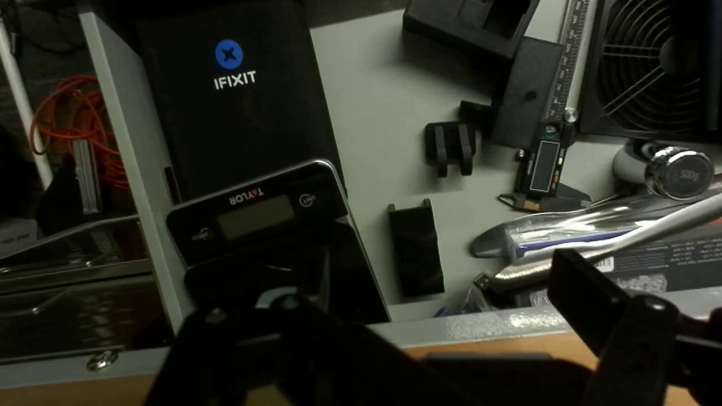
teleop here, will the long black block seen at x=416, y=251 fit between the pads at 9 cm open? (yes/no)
yes
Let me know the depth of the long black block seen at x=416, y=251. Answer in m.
0.352
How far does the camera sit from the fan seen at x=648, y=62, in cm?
30.9
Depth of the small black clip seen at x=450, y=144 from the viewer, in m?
0.334
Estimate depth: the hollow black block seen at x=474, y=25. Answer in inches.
11.3
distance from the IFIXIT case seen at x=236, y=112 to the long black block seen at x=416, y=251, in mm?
186
